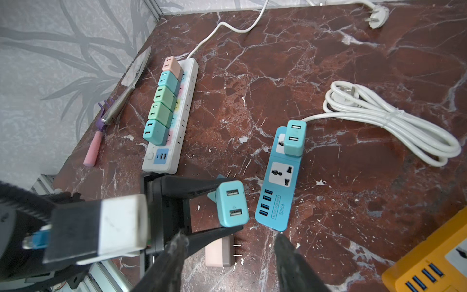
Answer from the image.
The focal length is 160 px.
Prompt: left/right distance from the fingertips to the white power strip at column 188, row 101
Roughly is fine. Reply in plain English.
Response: In the left-right direction, the white power strip at column 188, row 101 is displaced from the claw by 10 centimetres left.

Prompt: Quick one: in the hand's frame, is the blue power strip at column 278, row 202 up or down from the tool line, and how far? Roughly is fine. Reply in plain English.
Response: The up/down offset of the blue power strip at column 278, row 202 from the tool axis, in the gripper frame, is 10 centimetres down.

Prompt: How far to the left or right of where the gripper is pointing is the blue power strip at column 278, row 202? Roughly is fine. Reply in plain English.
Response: The horizontal offset in the image from the tool tip to the blue power strip at column 278, row 202 is 8 centimetres right.

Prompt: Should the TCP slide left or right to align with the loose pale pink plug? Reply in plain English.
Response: With the gripper as reference, the loose pale pink plug sits to the left.

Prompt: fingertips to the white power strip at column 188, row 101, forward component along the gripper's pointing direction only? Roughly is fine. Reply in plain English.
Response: To be level with the white power strip at column 188, row 101, the gripper must still advance 37 centimetres.

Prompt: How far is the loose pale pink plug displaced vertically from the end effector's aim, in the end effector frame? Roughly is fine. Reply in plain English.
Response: In the wrist view, the vertical jog that puts the tool tip in line with the loose pale pink plug is 17 centimetres down.

